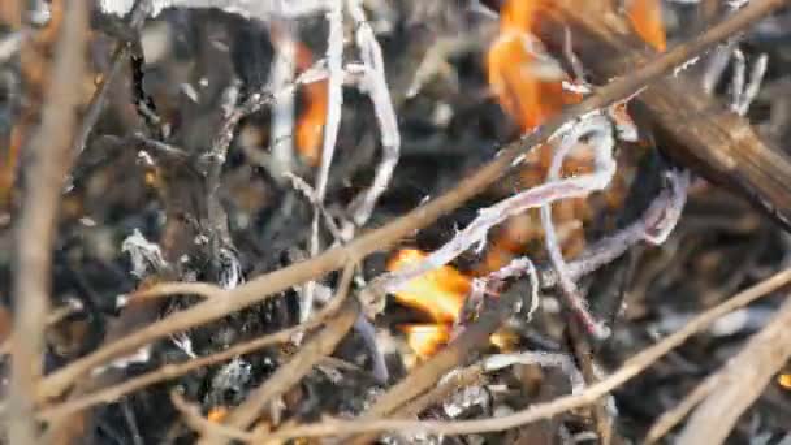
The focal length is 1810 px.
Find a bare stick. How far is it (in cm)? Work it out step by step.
Location: (185, 367)
Edges: (39, 417), (346, 294)
Span in pixels = sqrt((346 - 39)^2 + (417 - 294)^2) = 331 px
True span ≈ 10.6 cm
Depth = focal length * true span / span in pixels = 1810 * 10.6 / 331 = 58.0 cm
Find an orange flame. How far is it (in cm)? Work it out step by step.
Location: (311, 112)
Edges: (305, 46), (312, 165)
Span in pixels = sqrt((312 - 305)^2 + (165 - 46)^2) = 119 px
True span ≈ 5.7 cm
Depth = focal length * true span / span in pixels = 1810 * 5.7 / 119 = 86.7 cm
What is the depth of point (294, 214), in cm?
83.5
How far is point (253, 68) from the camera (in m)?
0.877
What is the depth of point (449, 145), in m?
0.890
